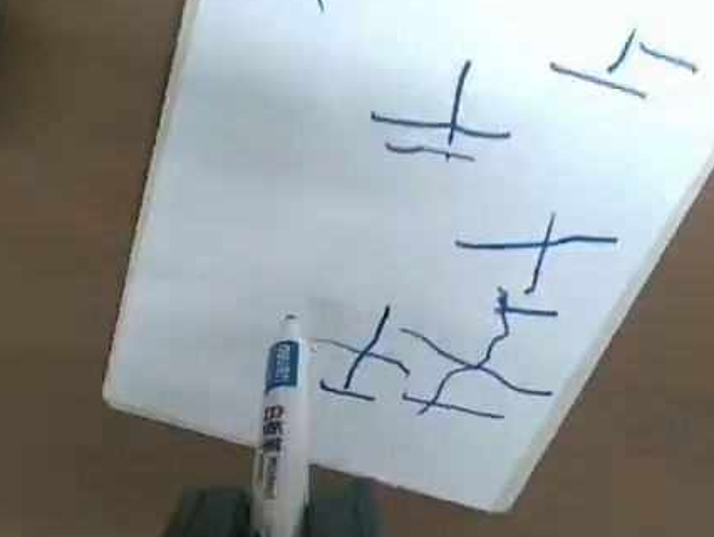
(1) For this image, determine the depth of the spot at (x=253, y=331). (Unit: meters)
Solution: Somewhere near 0.300 m.
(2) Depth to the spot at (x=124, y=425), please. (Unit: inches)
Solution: Roughly 12.6 in.
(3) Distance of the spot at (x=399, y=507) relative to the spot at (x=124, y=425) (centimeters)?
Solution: It comes to 15.2 cm.
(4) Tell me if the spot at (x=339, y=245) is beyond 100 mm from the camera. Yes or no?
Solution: Yes.
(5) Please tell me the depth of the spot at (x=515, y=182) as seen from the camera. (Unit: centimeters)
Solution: Depth: 27.7 cm.
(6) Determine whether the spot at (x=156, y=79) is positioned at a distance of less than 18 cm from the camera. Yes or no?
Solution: No.
